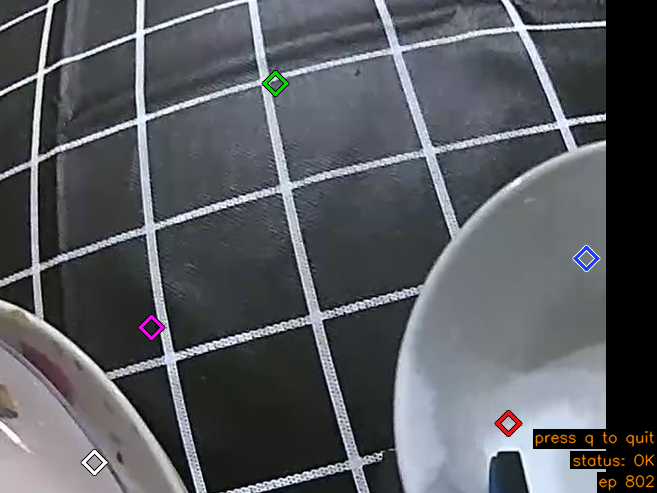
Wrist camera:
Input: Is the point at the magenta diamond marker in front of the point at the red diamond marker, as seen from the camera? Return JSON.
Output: {"result": false}
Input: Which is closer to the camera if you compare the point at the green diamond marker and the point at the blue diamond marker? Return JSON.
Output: {"result": "point at the blue diamond marker"}
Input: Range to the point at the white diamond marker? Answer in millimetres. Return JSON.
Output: {"result_mm": 157}
